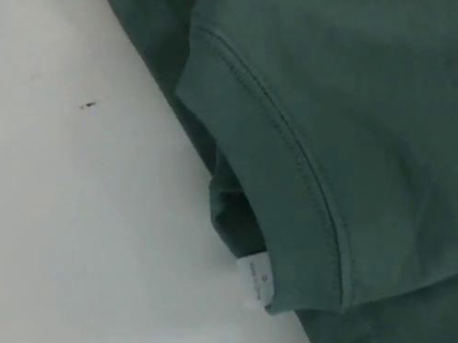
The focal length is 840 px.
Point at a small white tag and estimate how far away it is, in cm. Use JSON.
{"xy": [255, 269], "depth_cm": 32.3}
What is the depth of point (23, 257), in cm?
32.8
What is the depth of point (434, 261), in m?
0.29
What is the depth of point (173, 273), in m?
0.33
